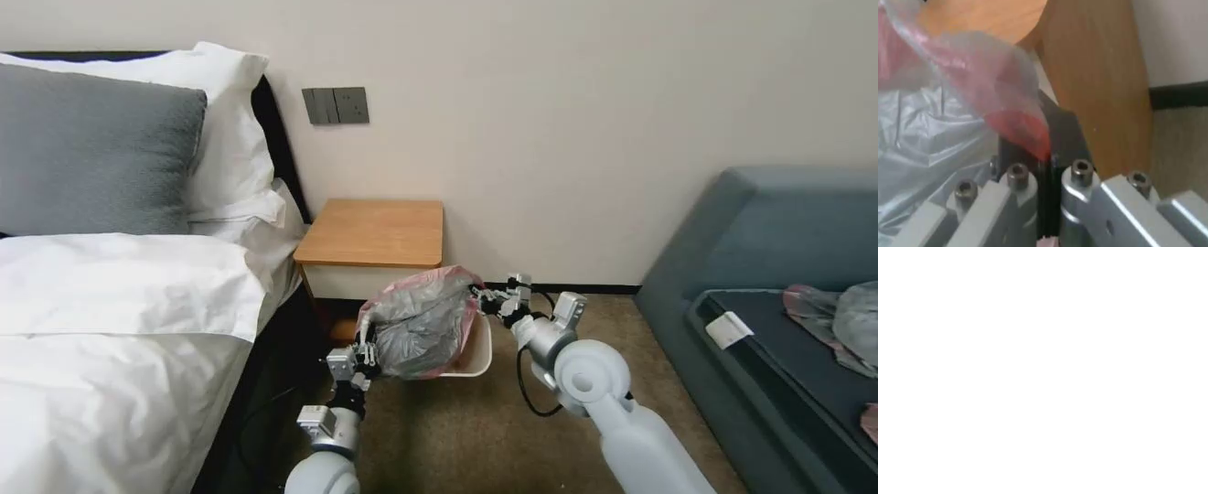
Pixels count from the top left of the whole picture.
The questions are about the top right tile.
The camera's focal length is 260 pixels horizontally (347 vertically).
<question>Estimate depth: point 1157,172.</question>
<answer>about 62.2cm</answer>
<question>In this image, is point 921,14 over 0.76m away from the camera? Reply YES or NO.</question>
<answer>NO</answer>
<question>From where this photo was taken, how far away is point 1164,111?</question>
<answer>about 69.3cm</answer>
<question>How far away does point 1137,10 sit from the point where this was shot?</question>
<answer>about 57.0cm</answer>
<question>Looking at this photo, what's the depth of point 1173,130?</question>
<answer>about 65.9cm</answer>
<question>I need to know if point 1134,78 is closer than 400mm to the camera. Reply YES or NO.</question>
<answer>NO</answer>
